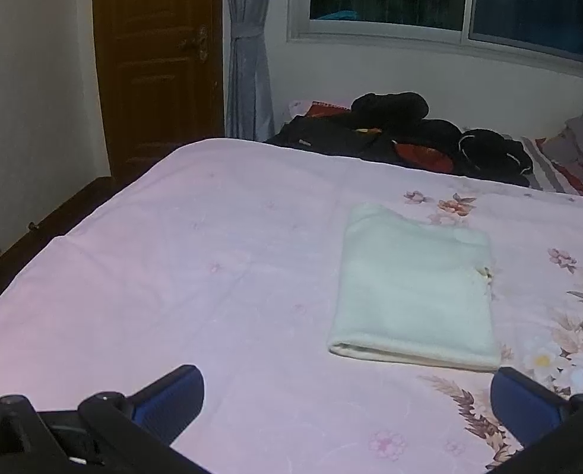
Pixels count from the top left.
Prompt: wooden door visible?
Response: Yes

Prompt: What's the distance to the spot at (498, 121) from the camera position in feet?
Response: 6.8 ft

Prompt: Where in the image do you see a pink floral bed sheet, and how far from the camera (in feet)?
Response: (182, 278), 1.8 ft

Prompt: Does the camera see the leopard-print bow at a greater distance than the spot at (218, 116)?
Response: Can't see any leopard-print bow

